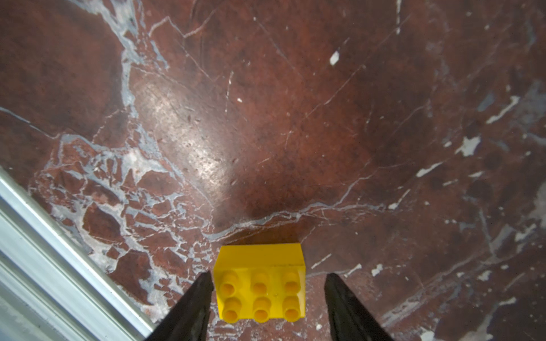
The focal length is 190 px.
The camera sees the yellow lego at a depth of 99 millimeters.
